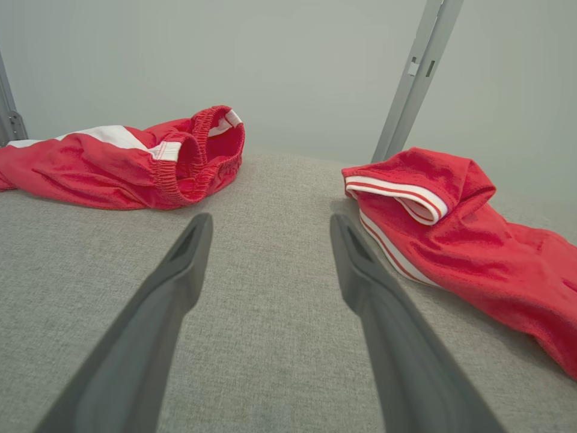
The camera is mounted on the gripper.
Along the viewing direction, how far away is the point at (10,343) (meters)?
about 0.159 m
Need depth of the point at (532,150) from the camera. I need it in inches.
about 30.6 in
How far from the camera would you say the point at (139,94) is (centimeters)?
about 68.1 cm
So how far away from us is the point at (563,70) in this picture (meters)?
about 0.663 m
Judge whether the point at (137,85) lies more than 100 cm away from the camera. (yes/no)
no
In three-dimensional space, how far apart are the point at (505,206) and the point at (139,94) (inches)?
about 30.2 in
